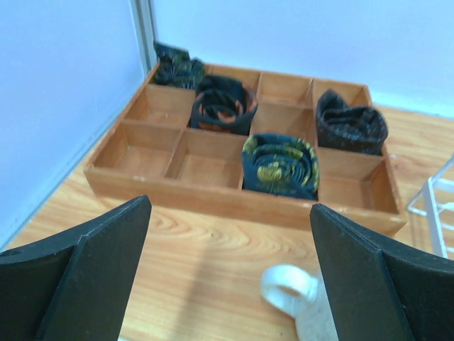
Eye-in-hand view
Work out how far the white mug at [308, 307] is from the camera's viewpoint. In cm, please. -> 20.7 centimetres
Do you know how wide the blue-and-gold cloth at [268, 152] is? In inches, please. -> 3.4 inches
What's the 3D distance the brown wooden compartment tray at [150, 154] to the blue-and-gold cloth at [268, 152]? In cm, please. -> 16.2 centimetres
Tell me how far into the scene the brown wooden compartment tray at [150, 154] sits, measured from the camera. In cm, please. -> 38.1 centimetres
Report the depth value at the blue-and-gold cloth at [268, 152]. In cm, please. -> 33.5 centimetres
